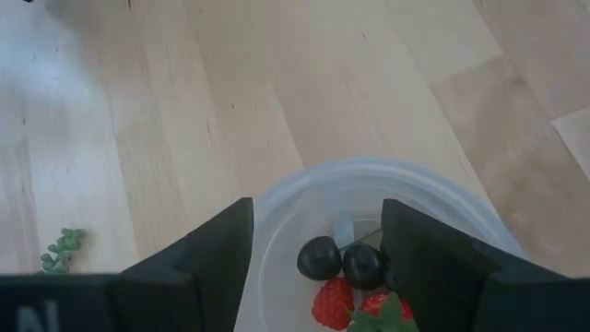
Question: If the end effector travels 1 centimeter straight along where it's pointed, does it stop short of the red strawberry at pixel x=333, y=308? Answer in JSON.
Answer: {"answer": true}

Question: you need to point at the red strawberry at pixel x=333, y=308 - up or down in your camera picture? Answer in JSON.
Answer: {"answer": "down"}

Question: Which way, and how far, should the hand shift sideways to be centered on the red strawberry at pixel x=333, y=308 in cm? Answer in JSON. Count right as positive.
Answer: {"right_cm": 1.0}

